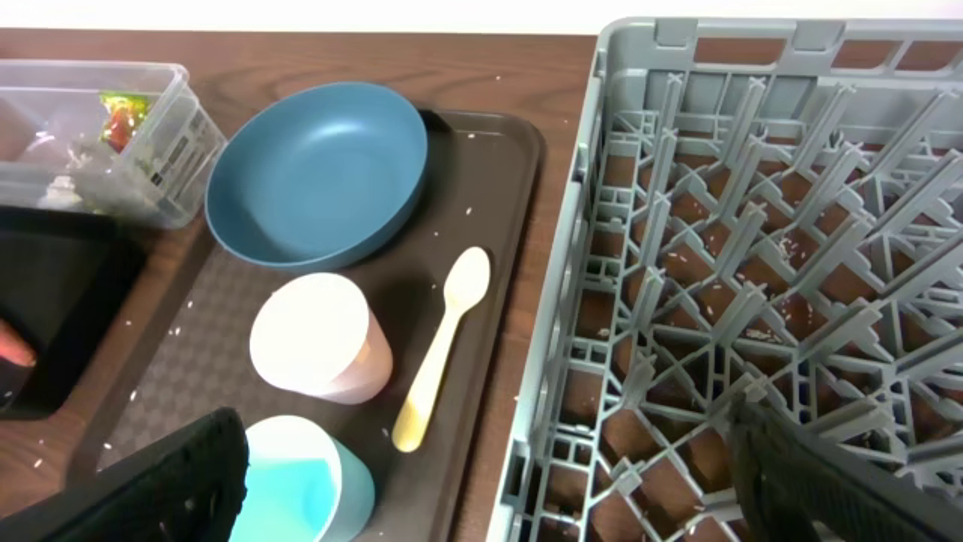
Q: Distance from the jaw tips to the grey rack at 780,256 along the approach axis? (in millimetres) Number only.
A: 248
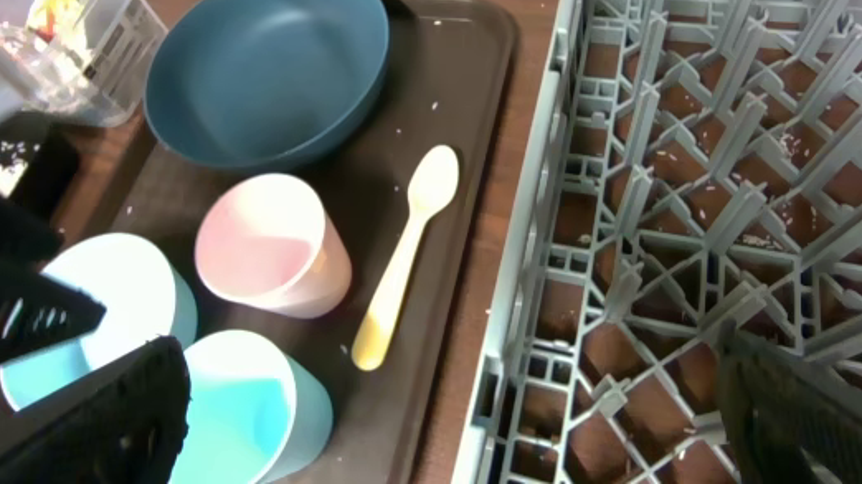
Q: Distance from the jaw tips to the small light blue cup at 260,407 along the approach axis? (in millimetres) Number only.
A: 171
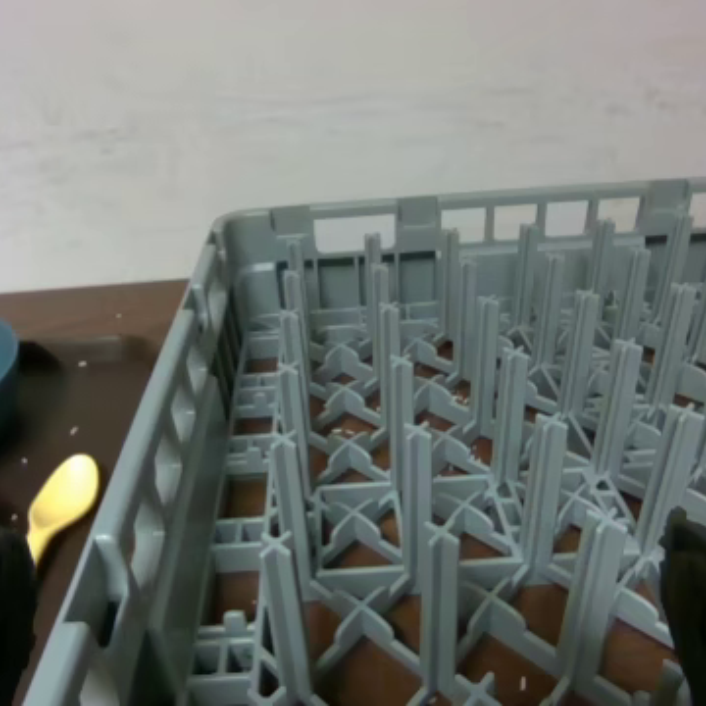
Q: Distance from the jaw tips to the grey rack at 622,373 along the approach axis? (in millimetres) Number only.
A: 195
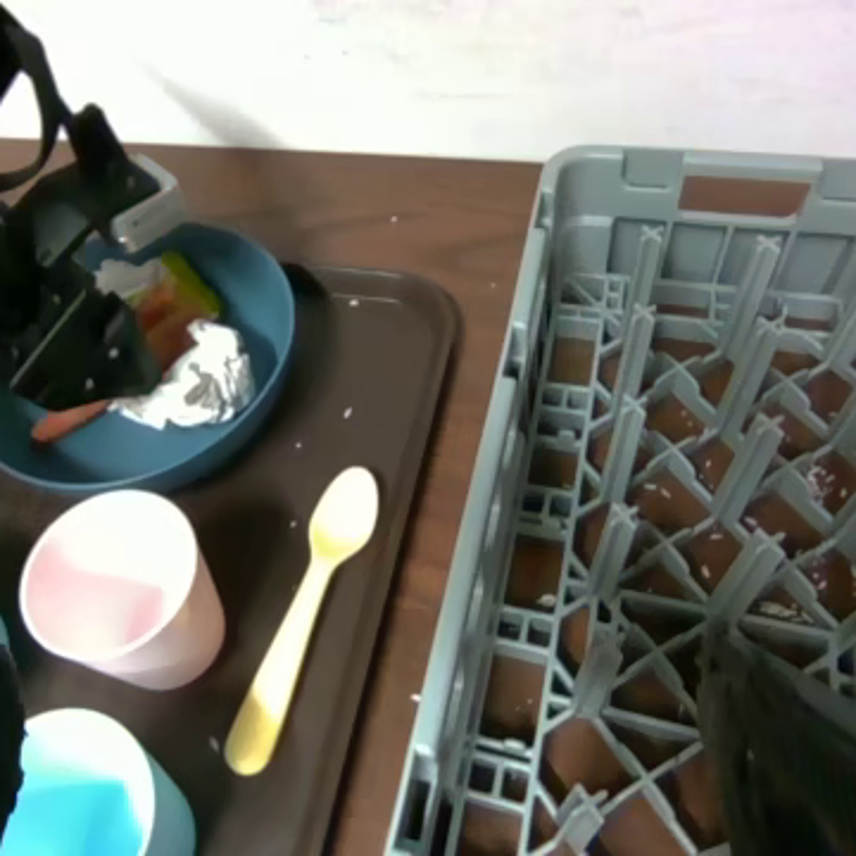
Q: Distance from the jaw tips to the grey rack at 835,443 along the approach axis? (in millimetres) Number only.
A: 275
